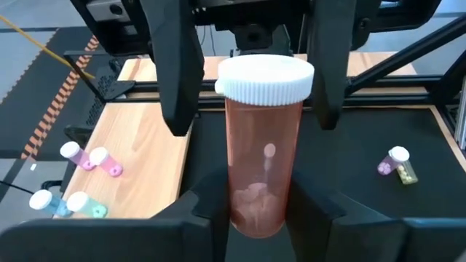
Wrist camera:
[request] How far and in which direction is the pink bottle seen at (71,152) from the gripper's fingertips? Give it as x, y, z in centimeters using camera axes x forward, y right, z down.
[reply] (26.3, -27.0, 1.2)
